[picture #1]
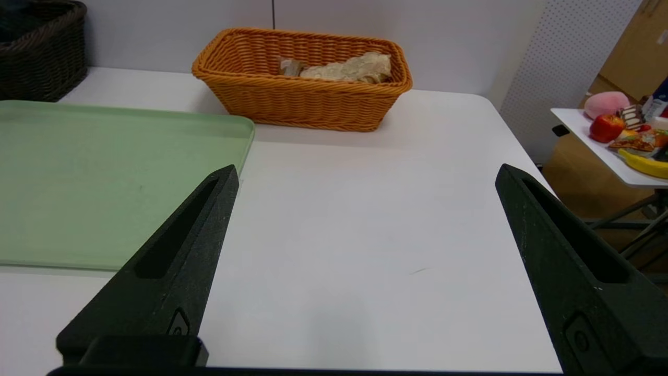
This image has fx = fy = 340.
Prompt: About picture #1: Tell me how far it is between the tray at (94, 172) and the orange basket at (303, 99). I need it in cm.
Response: roughly 26.7cm

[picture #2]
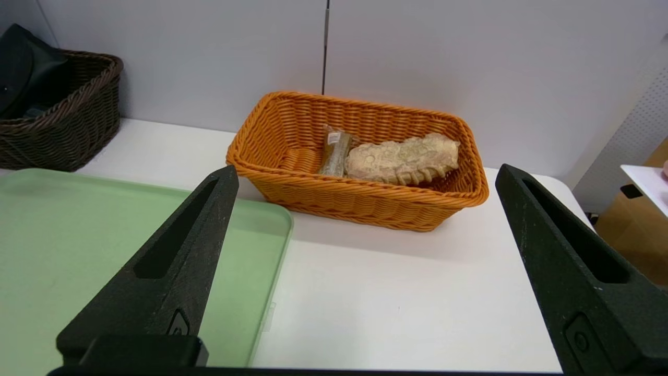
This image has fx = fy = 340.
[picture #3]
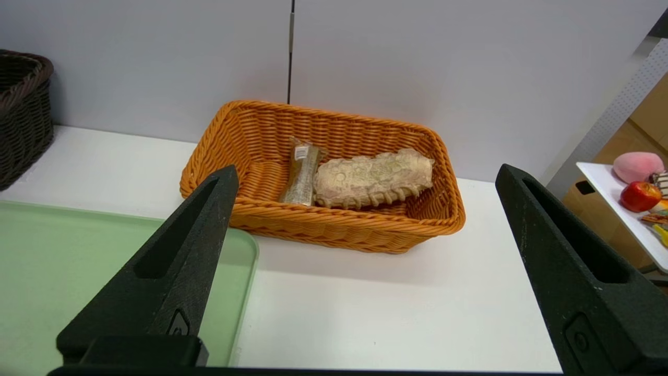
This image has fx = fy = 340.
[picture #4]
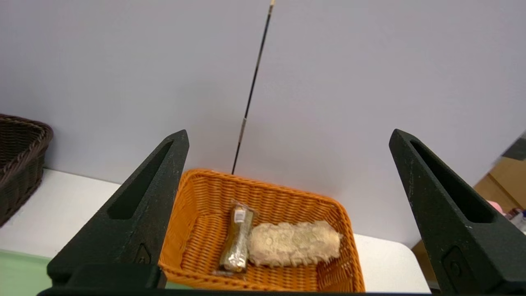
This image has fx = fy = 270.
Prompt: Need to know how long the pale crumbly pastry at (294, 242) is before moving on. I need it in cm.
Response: roughly 14.4cm

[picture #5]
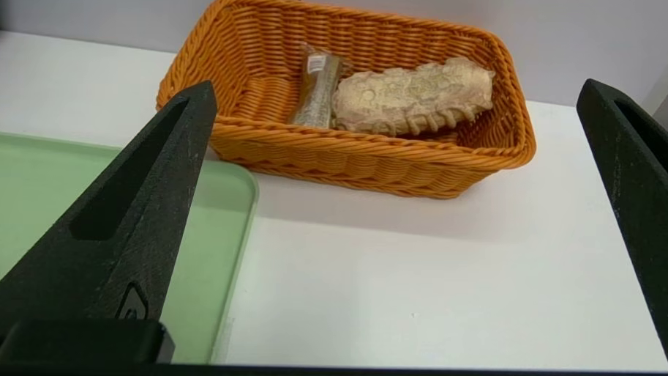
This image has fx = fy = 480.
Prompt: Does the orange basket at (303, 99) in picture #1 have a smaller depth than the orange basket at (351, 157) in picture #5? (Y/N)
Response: N

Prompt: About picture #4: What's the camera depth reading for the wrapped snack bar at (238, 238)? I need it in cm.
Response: roughly 41.5cm

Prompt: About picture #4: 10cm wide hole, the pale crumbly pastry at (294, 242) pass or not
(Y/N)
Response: Y

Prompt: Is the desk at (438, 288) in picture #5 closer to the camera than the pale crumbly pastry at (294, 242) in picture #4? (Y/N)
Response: Y

